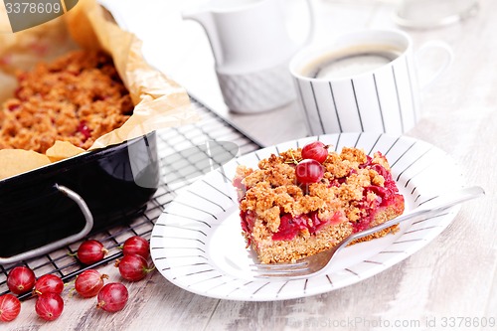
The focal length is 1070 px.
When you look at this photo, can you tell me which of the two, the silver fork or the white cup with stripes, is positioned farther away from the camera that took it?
the white cup with stripes

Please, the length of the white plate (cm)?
19.0 cm

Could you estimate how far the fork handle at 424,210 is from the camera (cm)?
59.9 cm

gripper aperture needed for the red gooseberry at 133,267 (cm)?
1.6 cm

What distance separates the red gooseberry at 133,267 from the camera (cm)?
64.3 cm

